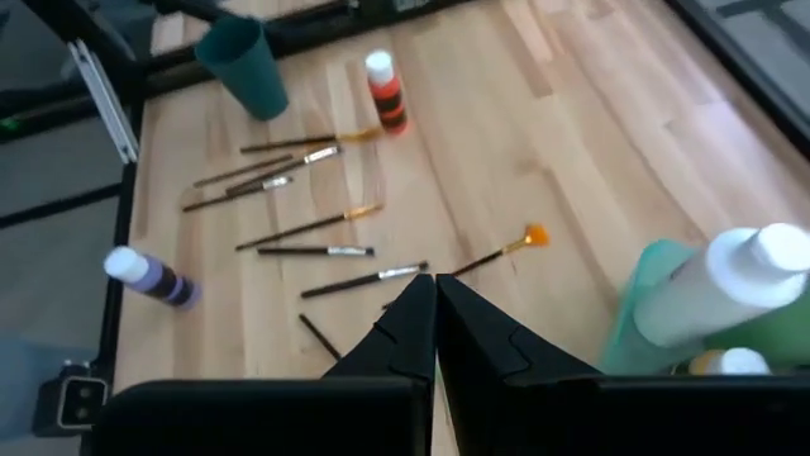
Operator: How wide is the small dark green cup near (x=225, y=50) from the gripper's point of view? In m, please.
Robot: 0.069
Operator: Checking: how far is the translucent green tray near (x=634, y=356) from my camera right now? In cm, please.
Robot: 34.5
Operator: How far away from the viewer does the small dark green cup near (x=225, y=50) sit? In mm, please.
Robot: 496
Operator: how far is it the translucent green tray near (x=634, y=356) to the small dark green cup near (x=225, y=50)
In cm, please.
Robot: 54.7
